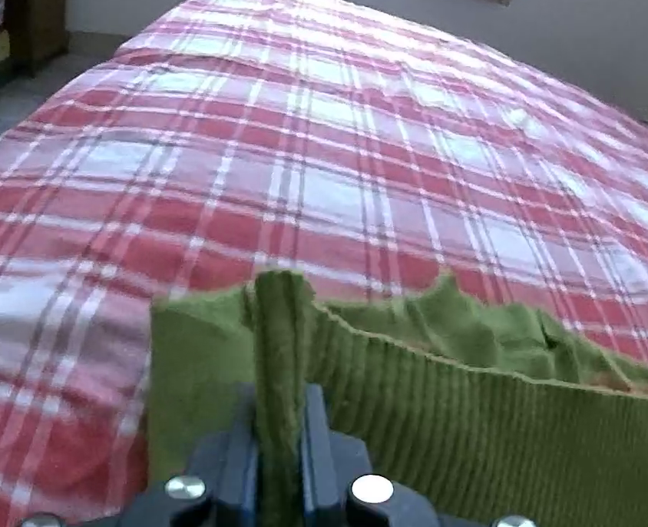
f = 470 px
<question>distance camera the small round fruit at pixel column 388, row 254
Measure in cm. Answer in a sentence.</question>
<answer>I don't see any small round fruit in this image.</answer>
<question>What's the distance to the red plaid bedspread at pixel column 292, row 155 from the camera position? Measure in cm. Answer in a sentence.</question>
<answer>Judging by eye, the red plaid bedspread at pixel column 292, row 155 is 37.8 cm from the camera.</answer>
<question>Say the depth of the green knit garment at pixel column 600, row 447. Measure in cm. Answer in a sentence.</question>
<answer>In this image, the depth of the green knit garment at pixel column 600, row 447 is roughly 15.5 cm.</answer>
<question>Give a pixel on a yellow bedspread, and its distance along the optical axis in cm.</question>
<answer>I can't spot any yellow bedspread.</answer>
